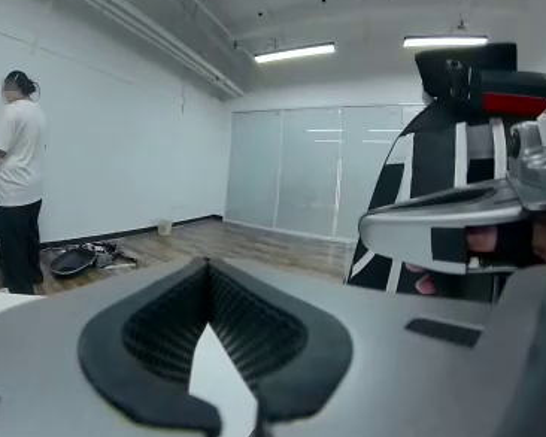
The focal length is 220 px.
Camera distance of the point at (76,66) in m? Answer in a sentence.
It's about 1.43m away.
Depth comparison between the point at (243,64) and the point at (194,78): which is farther? Answer in a sentence.
I'd go with the point at (243,64).
Find the distance between the point at (175,346) and the camera. Answer in m. Tell me briefly.
0.08m from the camera.
Tell me the distance from the viewpoint to the point at (184,0). Answer in m. Answer in a sentence.
The camera is 2.10m from the point at (184,0).
Along the viewing direction, how far away is the point at (112,136) in m? Answer in a sentence.
It's roughly 2.20m from the lens.
Checking: how far is the point at (337,176) from my camera right now in m? Tell me briefly.
Somewhere near 4.24m.
